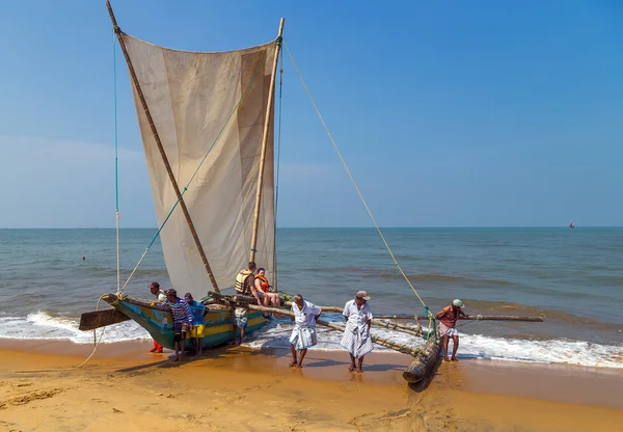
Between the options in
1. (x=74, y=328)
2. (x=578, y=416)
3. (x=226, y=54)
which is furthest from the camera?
(x=74, y=328)

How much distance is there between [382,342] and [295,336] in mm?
1669

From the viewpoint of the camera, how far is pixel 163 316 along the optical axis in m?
8.46

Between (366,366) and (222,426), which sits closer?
(222,426)

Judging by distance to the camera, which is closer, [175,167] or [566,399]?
[566,399]

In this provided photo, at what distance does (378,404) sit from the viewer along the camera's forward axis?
6688 mm

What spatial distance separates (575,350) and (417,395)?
18.9ft

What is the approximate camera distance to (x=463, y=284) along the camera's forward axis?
23109mm

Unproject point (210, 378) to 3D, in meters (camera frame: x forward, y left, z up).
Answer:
(7.83, 1.81, -2.90)

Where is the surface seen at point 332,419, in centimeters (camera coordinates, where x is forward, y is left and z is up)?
(598, -29, -277)

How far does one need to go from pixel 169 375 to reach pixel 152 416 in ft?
7.69

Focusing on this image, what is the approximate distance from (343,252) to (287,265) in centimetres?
1454

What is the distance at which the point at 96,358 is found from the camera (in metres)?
9.70

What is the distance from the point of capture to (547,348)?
1074 cm

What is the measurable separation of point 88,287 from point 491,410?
67.6ft

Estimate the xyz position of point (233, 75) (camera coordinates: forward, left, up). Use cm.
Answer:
(1090, 195, 350)

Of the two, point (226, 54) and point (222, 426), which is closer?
point (222, 426)

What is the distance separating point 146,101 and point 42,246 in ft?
205

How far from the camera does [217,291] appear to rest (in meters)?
10.3

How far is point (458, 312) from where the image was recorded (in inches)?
355

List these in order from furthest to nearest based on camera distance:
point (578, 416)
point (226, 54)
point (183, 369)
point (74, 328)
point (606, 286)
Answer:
point (606, 286) → point (74, 328) → point (226, 54) → point (183, 369) → point (578, 416)

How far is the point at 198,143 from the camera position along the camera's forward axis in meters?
10.8

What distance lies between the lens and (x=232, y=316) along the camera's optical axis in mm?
10211
